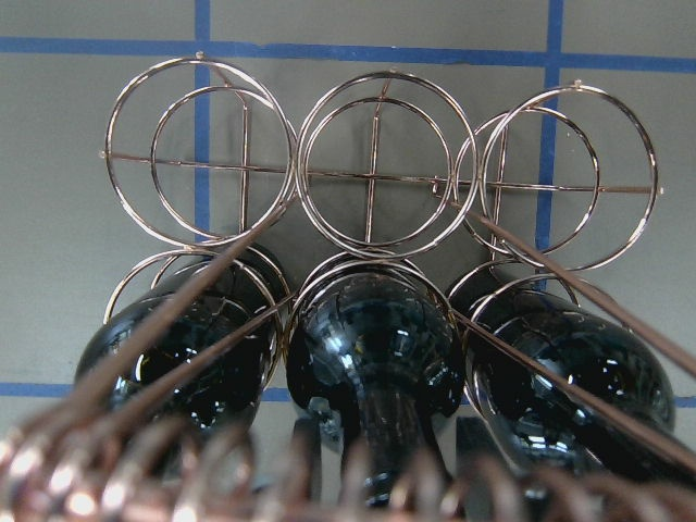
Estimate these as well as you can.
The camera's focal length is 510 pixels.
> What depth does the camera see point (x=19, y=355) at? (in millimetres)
360mm
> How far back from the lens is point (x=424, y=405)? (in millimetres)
153mm
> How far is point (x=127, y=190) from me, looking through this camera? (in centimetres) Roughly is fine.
35cm
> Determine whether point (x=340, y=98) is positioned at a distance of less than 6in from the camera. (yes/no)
no
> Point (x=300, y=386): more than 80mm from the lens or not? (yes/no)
yes
